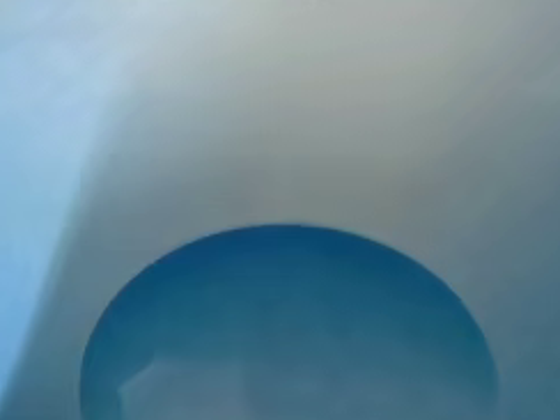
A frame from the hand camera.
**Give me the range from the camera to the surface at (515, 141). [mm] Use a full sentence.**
The surface at (515, 141) appears at a camera distance of 65 millimetres.

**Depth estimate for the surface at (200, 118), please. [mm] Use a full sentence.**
Relative to the camera, the surface at (200, 118) sits at a depth of 66 millimetres.

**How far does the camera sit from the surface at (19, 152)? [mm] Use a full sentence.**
Along the camera's viewing axis, the surface at (19, 152) is 68 millimetres out.

